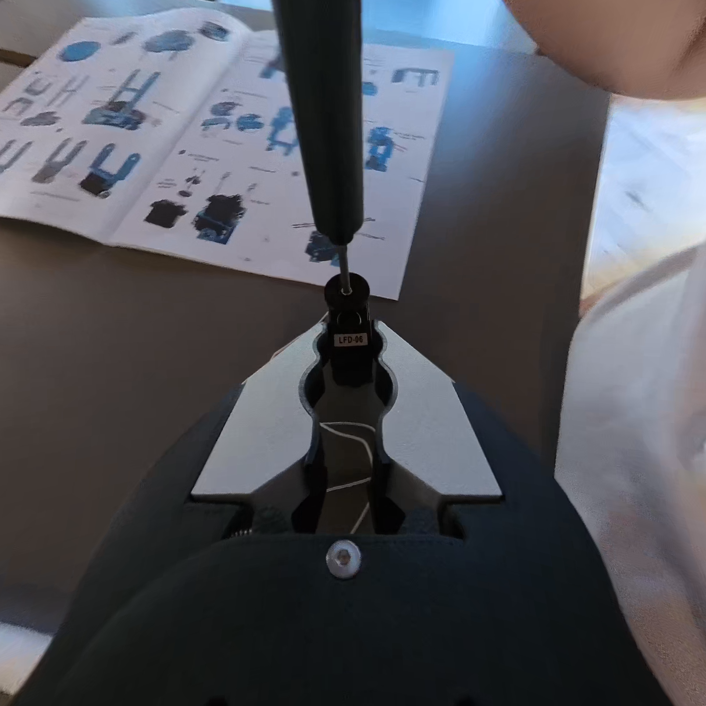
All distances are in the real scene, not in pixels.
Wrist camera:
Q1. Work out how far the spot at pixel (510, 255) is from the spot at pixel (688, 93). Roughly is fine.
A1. 13 cm.

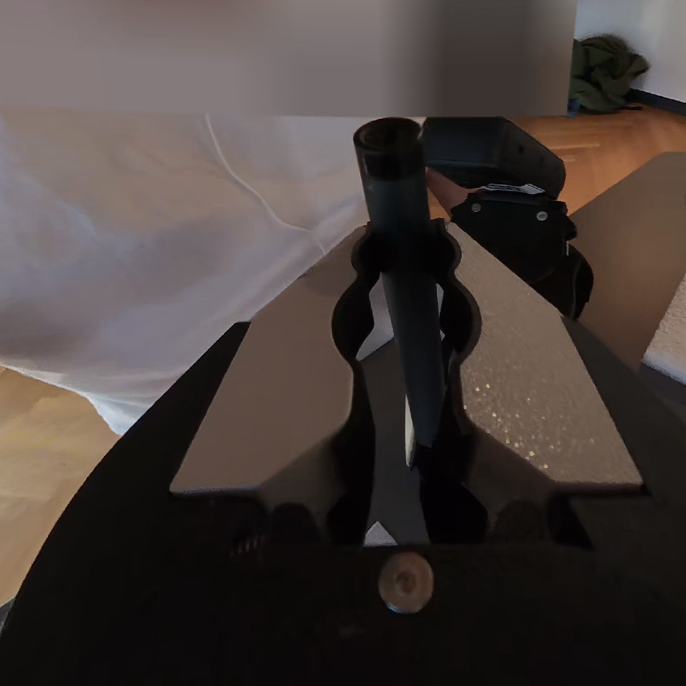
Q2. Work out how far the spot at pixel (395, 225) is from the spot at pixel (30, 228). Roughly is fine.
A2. 20 cm.

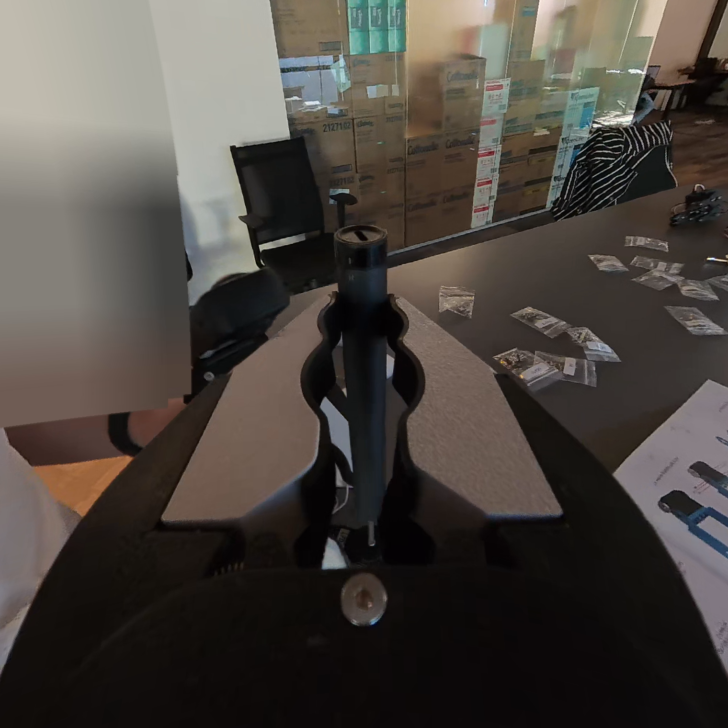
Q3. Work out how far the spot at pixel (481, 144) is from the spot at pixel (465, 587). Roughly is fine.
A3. 355 cm.

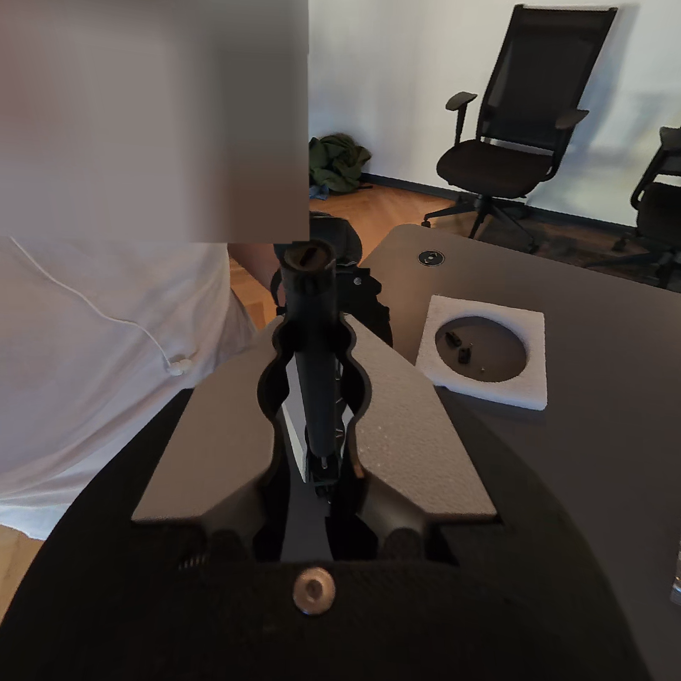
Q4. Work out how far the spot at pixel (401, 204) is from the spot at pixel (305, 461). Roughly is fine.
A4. 261 cm.

